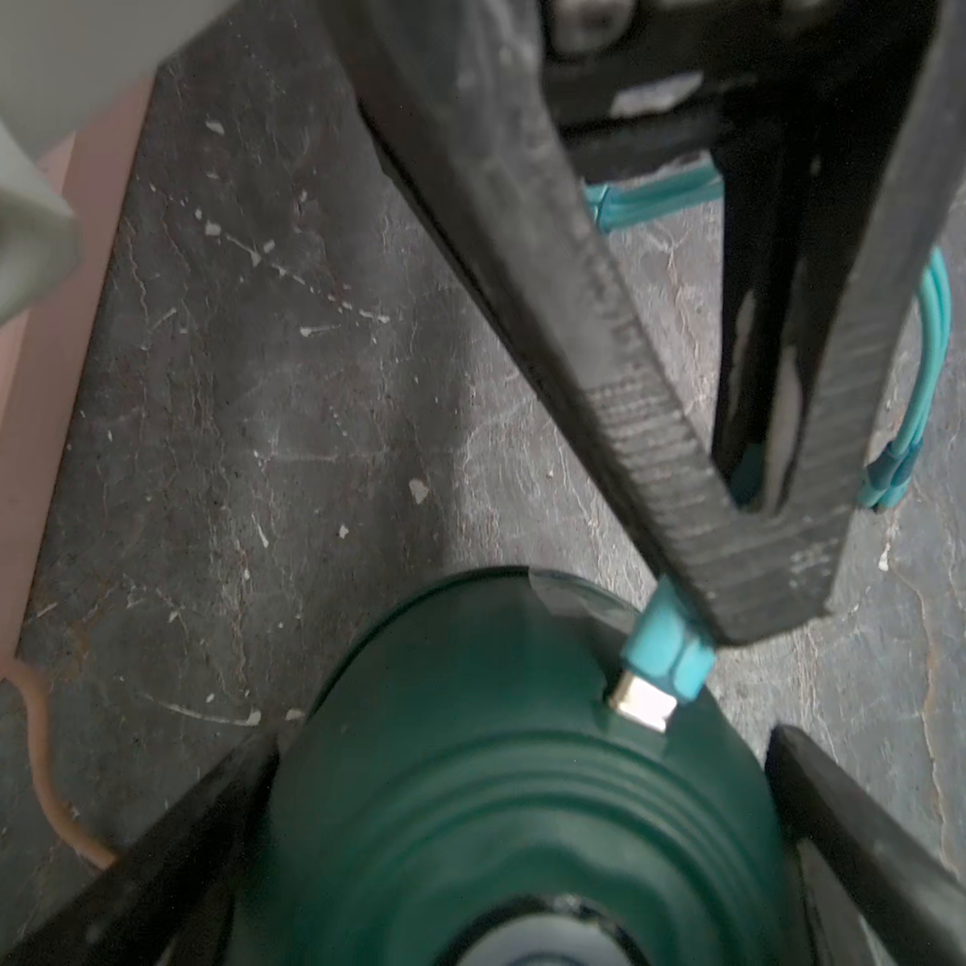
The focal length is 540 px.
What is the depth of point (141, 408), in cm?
17.8
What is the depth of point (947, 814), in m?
0.18
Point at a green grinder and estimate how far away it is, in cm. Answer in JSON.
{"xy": [485, 827], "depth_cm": 6.4}
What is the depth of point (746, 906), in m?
0.07
